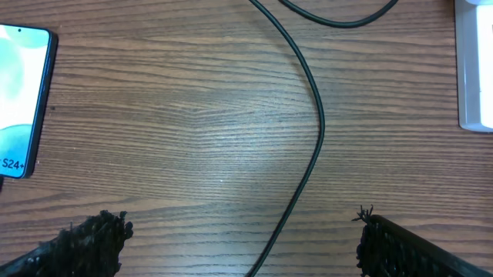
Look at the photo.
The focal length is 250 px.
Out of the socket and the phone, the TCP is closer to the socket.
